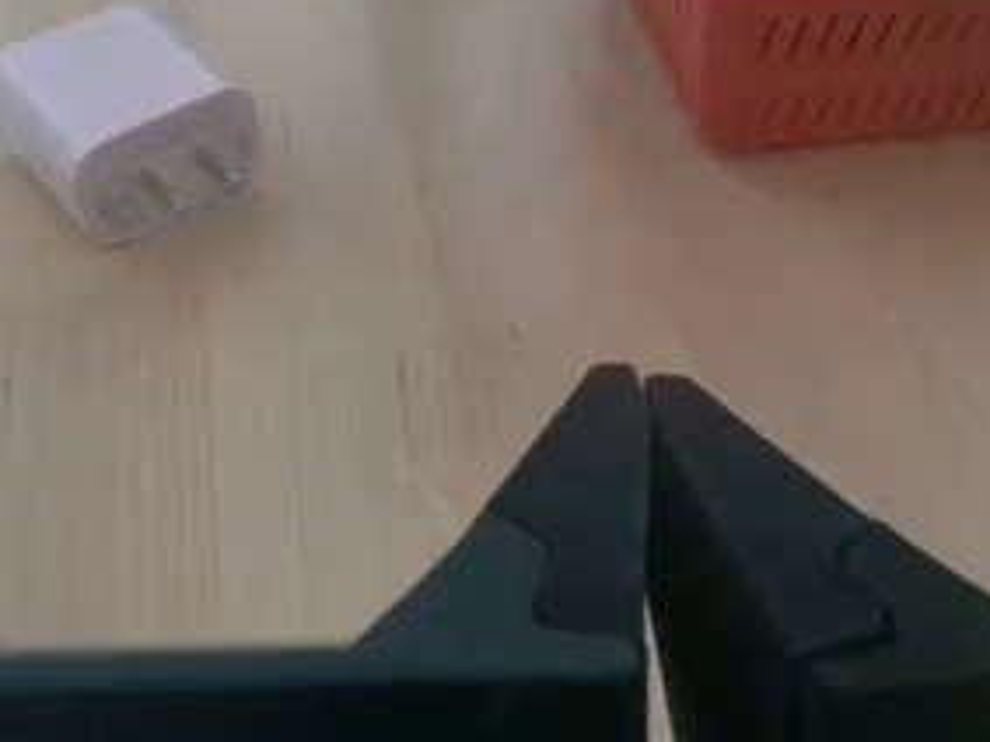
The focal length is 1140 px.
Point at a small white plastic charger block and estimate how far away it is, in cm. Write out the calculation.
Position in the image: (127, 124)
Endpoints: (27, 161), (225, 82)
Size in the image = sqrt((225 - 27)**2 + (161 - 82)**2) = 213 px
Physical size ~ 4.4 cm
Distance from the camera = focal length * physical size / size in the image = 1140 * 4.4 / 213 = 23.5 cm
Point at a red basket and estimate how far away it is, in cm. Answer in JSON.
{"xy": [897, 47], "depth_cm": 25.3}
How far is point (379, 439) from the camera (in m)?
0.208
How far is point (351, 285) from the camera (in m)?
0.235
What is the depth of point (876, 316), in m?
0.242
